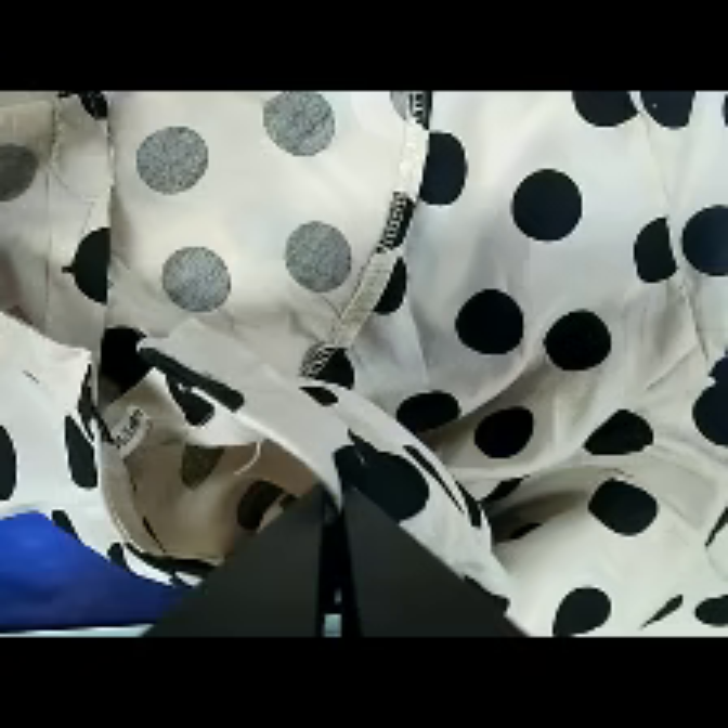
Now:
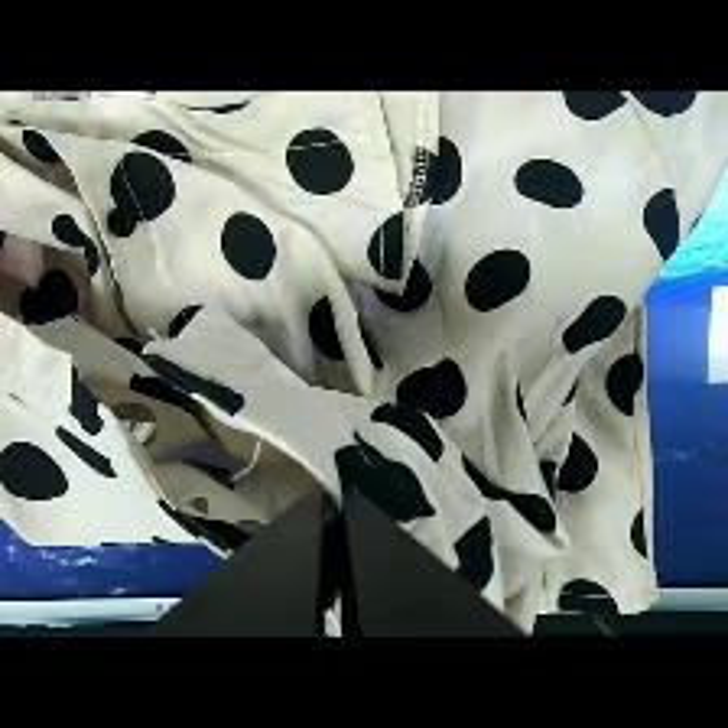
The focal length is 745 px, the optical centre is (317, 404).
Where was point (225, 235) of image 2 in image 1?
moved
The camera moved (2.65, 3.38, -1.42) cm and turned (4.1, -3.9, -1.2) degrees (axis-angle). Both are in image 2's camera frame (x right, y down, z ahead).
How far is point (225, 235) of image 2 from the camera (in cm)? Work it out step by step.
Same point in image 1: it moved, so can't triangulate
Depth ≈ 29.7 cm
